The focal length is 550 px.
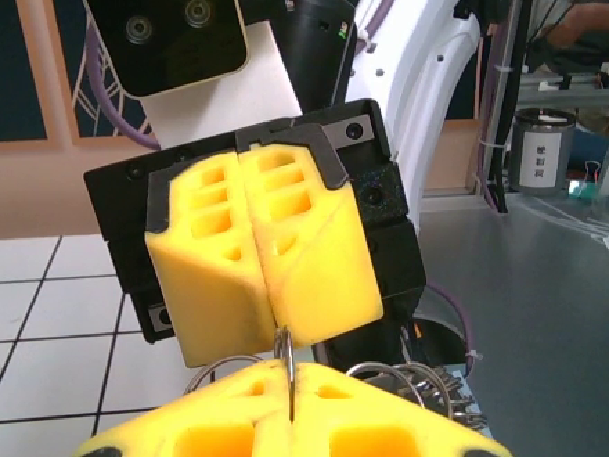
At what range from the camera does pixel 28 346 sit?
54.5cm

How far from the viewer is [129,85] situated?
16.8cm

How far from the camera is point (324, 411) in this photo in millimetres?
75

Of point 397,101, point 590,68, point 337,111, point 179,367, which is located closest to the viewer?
point 337,111

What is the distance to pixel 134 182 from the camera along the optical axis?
0.173 metres

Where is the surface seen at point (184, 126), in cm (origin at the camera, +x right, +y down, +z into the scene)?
(-4.2, -3.6, 18.8)

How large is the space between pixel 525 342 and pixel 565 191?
1.065ft

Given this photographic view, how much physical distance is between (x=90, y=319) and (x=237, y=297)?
0.526 meters

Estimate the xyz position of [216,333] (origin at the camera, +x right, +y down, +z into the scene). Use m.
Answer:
(-0.019, 0.022, 0.118)

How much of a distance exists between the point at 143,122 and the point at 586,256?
1.928ft

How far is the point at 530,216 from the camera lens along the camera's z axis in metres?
0.768

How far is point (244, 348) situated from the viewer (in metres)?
0.115

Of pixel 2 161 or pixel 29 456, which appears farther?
pixel 2 161

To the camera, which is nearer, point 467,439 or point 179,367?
point 467,439

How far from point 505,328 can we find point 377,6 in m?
0.371

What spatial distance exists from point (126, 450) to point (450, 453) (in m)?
0.038

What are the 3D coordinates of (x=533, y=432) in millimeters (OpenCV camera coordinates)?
(192, 171, 478)

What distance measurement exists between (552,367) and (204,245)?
20.02 inches

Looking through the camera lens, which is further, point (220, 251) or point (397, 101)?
point (397, 101)

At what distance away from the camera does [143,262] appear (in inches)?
7.13

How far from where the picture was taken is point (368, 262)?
127mm

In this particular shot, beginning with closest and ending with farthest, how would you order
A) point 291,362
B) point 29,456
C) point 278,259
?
1. point 291,362
2. point 278,259
3. point 29,456

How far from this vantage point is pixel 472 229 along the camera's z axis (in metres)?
0.739
